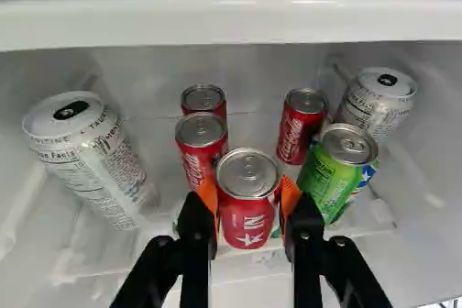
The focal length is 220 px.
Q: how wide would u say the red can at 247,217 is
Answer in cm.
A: 4 centimeters wide.
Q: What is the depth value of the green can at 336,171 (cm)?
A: It's 20 centimeters away.
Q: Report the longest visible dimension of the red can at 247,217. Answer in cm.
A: My estimate is 8 centimeters.
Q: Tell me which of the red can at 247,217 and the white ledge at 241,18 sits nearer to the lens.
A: That would be the white ledge.
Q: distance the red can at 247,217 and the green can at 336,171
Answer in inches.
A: My estimate is 4 inches.
